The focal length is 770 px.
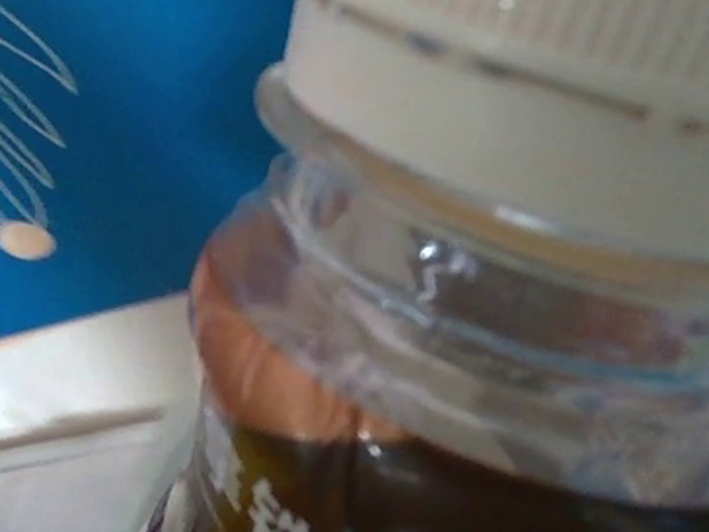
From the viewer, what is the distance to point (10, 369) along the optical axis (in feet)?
1.871

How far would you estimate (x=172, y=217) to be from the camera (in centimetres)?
45.4

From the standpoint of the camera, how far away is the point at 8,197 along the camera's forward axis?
429 mm

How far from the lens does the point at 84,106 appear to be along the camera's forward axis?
0.384 meters

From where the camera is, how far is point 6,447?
2.143ft

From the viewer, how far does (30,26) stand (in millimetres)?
345

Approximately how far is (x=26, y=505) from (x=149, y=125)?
0.381 m

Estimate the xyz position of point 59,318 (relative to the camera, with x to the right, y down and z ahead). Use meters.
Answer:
(-0.210, 0.038, 0.525)

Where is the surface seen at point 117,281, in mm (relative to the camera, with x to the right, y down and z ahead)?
(-158, 11, 499)

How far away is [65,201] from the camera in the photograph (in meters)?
0.436

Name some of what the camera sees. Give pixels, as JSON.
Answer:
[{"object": "brown-labelled plastic bottle", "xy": [464, 480]}]

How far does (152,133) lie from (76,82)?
0.157 feet

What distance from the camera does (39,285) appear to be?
49.4cm
